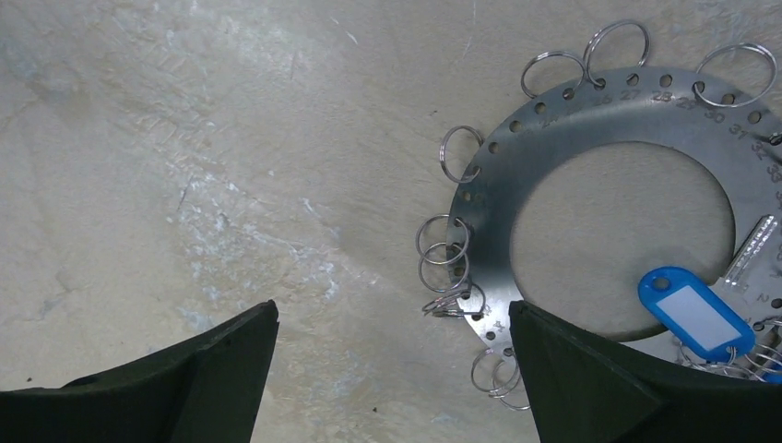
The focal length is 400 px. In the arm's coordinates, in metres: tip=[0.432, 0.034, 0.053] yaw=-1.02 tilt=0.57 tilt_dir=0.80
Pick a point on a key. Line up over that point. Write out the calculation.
Key: at (755, 247)
Spot straight below the gripper: (406, 261)
Error right in the picture ~ 0.143 m
Error up in the picture ~ 0.014 m
Picture right, in the arm's axes = (cos(yaw), sin(yaw)) = (cos(-1.02), sin(-1.02)) = (0.523, -0.852)
Picture up, in the arm's axes = (-sin(yaw), cos(yaw)) = (0.852, 0.523)
Move = error right * picture right + error up * picture up = 0.143 * (0.523, -0.852) + 0.014 * (0.852, 0.523) = (0.087, -0.115) m
New position = tip + move = (0.432, 0.034) + (0.087, -0.115) = (0.519, -0.081) m
Length of the move = sqrt(0.087**2 + (-0.115)**2) = 0.144 m
Lined up already (within 0.02 m)? 0.144 >= 0.02, so no
